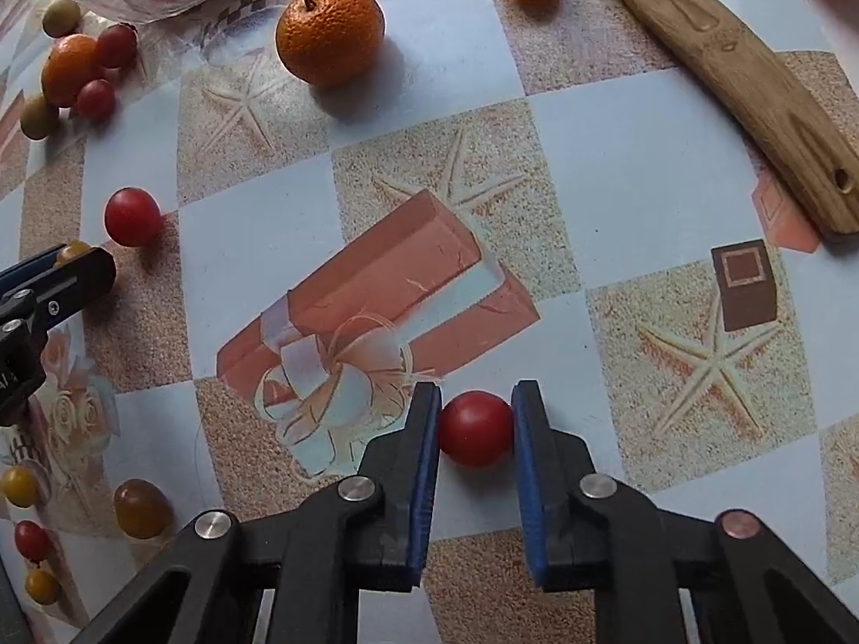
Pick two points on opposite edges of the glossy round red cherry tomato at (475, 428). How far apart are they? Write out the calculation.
Physical size ≈ 1.8 cm
Edge pixels: (475, 390), (475, 466)
Size in the image = 466 − 390 = 76 px
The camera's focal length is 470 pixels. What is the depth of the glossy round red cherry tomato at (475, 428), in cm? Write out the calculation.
Distance = focal length × physical size / size in the image = 470 × 1.8 / 76 = 11.1 cm
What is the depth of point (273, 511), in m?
0.133
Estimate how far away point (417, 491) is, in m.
0.075
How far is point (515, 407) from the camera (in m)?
0.112
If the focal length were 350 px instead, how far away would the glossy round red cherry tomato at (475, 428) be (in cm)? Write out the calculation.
Distance = focal length × physical size / size in the image = 350 × 1.8 / 76 = 8.3 cm
